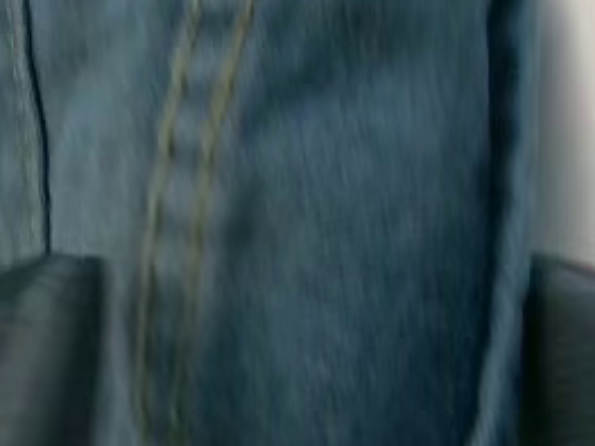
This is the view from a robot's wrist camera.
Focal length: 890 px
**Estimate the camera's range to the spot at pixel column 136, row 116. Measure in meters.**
0.108 m.

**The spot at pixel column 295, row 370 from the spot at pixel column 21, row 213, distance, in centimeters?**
6.1 cm.

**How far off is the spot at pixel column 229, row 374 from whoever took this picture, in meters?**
0.094 m.

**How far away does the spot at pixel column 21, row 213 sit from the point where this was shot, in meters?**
0.132 m.

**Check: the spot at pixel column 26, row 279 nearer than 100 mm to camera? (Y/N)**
Y.

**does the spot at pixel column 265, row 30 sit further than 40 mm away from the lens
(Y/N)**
Y.

